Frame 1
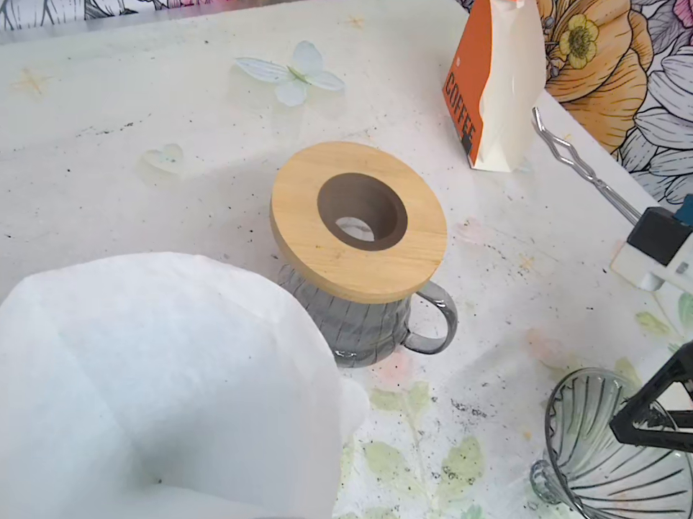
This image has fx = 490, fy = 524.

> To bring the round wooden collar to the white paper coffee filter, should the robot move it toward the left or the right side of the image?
left
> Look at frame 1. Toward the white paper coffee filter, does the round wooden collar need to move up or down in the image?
down
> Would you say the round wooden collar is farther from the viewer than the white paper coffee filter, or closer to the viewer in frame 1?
farther
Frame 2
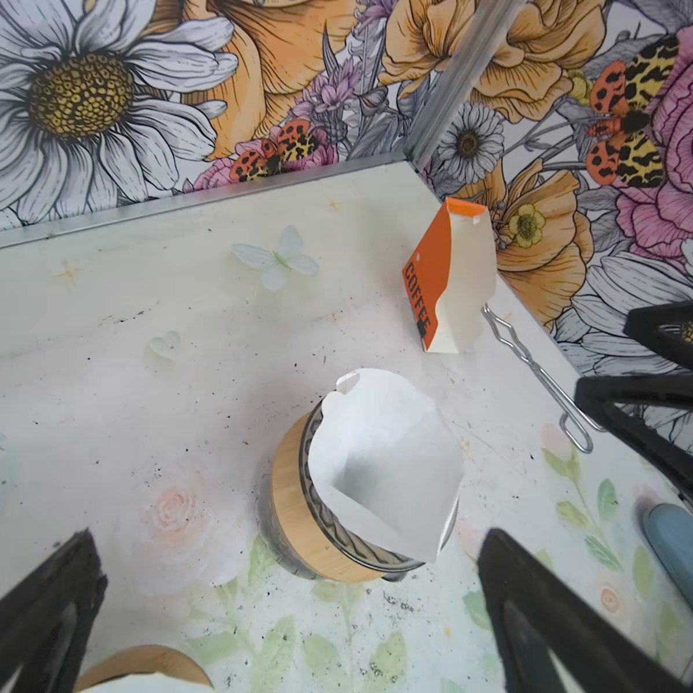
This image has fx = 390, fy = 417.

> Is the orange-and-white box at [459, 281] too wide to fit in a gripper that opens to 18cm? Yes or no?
No
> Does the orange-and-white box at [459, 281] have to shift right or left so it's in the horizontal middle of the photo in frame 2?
left
